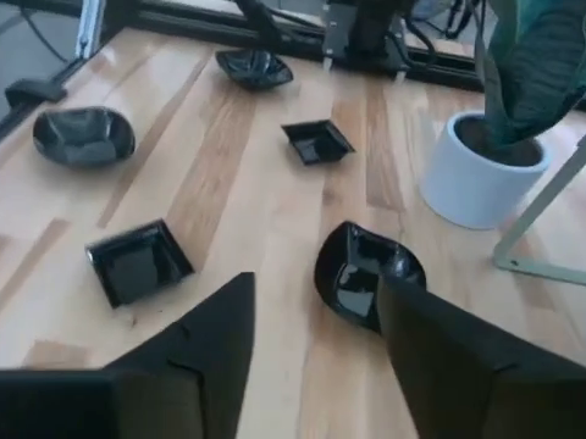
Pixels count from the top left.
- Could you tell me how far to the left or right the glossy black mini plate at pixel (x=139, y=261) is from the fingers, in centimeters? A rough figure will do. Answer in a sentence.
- The left/right gap between the gripper fingers and the glossy black mini plate at pixel (x=139, y=261) measures 12 centimeters left.
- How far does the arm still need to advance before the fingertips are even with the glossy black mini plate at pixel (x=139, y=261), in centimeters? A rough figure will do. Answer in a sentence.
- Looking down the gripper's axis, the fingertips are behind the glossy black mini plate at pixel (x=139, y=261) by 18 centimeters.
